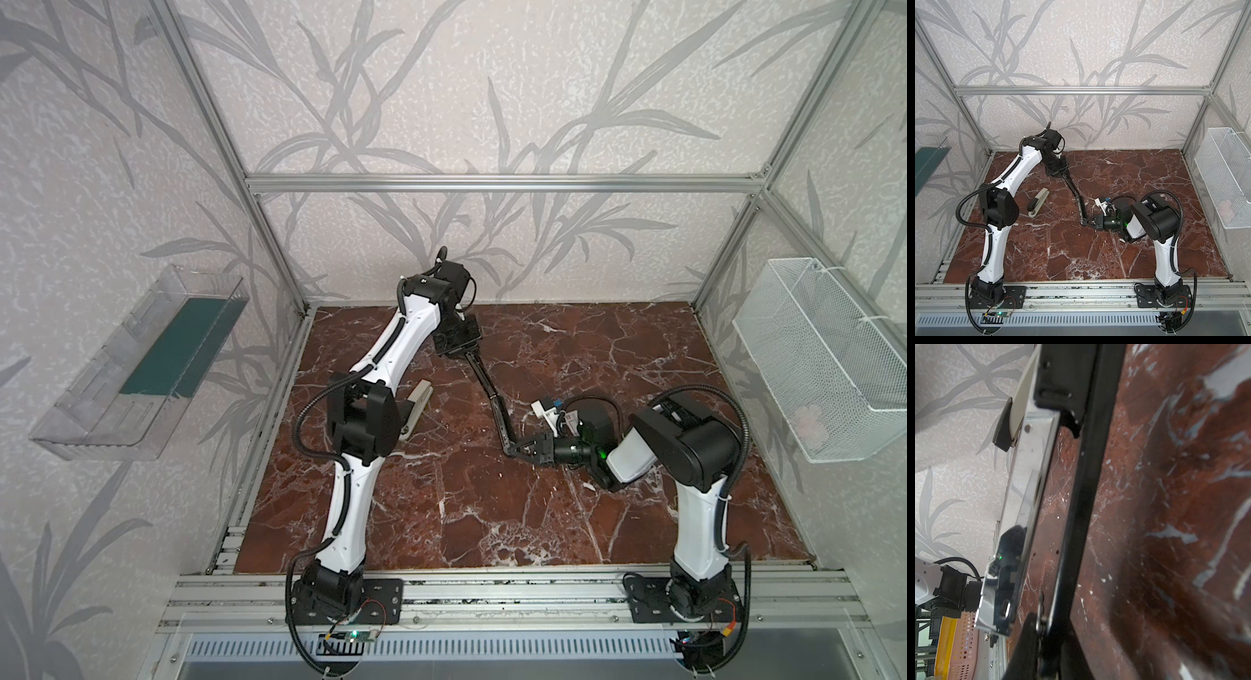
Range to point (1151, 464)?
A) 43.6cm
B) 9.8cm
C) 20.7cm

B

Based on this photo, what's the distance between point (1178, 450) and point (1042, 490)?
A) 3.9cm
B) 5.9cm

B

Give me the range from the camera to point (1042, 490).
A) 7.0cm
B) 1.9cm
C) 1.0cm
D) 3.7cm

A

So how much further back is point (1120, 559) than the shiny magazine rail located at (1025, 504), then?
A) 6.9cm
B) 3.6cm
C) 1.9cm

B

Tell me the distance between the camera and point (996, 366).
A) 75.4cm
B) 52.4cm
C) 36.4cm

B

